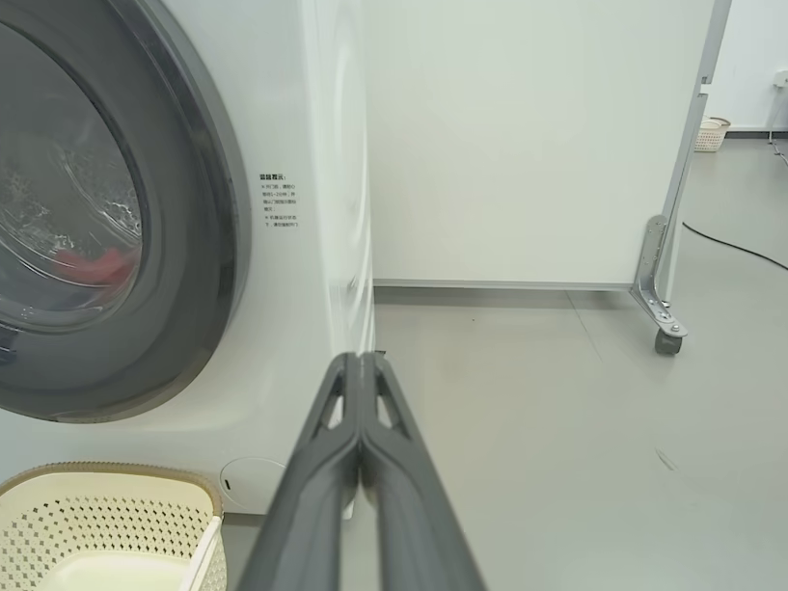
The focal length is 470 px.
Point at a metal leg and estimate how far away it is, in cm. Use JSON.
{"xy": [668, 341], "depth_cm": 86.4}
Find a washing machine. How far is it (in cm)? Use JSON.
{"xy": [59, 148], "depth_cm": 42.3}
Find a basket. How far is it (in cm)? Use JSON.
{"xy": [76, 587], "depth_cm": 55.4}
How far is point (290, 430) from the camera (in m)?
0.516
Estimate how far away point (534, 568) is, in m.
0.551
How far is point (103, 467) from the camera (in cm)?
54.3
